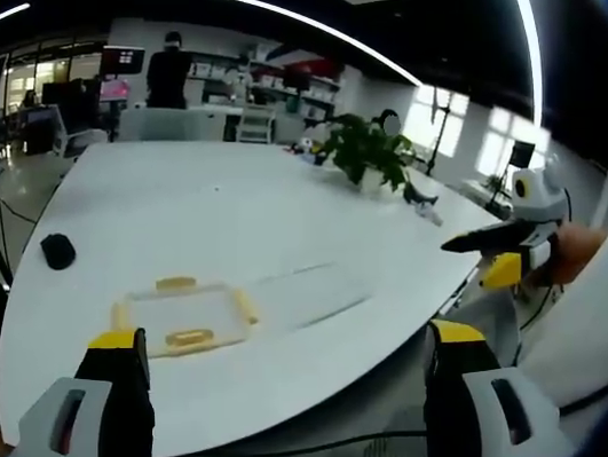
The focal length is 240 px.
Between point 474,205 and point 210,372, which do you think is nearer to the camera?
point 210,372

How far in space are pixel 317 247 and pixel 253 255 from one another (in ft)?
0.49

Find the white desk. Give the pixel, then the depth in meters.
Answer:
[257,215], 0.594 meters

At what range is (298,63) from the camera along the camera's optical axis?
4.58m

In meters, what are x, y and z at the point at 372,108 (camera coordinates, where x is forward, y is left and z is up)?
(5.823, -1.913, 3.214)

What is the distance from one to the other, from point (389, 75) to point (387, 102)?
82.1 cm

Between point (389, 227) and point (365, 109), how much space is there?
635.8 centimetres

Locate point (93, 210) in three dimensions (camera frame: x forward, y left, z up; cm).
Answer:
(41.4, 49.8, 3.7)

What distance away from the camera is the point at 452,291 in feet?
1.65

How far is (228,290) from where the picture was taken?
0.36 metres

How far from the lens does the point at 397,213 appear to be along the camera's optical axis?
86.0 centimetres

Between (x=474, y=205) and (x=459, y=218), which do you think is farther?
(x=474, y=205)

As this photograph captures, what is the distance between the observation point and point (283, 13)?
114.43 inches

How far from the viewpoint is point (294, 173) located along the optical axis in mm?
970

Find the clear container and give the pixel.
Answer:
(184, 318)

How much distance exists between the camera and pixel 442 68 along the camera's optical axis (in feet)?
12.10

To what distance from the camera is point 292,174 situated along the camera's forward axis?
3.112 ft

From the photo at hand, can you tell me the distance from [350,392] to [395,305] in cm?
20.6
